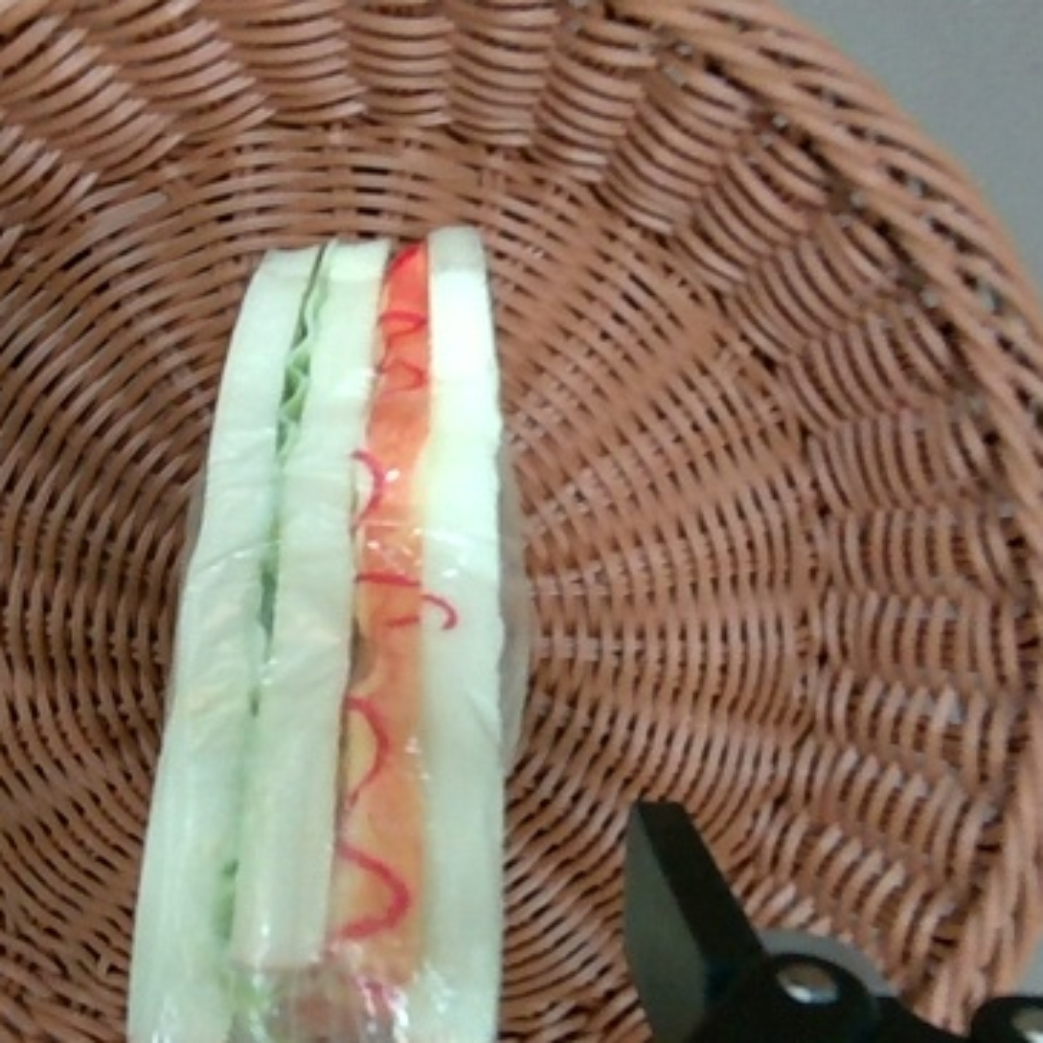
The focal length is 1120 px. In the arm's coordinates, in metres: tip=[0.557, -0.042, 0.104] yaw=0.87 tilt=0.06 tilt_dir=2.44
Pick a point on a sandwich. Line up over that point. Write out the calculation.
Sandwich: at (340, 673)
Spot straight below the gripper: (307, 817)
Error right in the picture ≈ 0.005 m
Error up in the picture ≈ 0.022 m
Picture right, in the arm's axes = (cos(yaw), sin(yaw)) = (cos(0.87), sin(0.87)) = (0.645, 0.764)
Picture up, in the arm's axes = (-sin(yaw), cos(yaw)) = (-0.764, 0.645)
Move = error right × picture right + error up × picture up = 0.005 × (0.645, 0.764) + 0.022 × (-0.764, 0.645) = (-0.014, 0.018) m
New position = tip + move = (0.557, -0.042) + (-0.014, 0.018) = (0.543, -0.024) m
Distance to move = √((-0.014)² + 0.018²) = 0.023 m
Lined up before moving (within 0.02 m)? 0.023 ≥ 0.02, so no
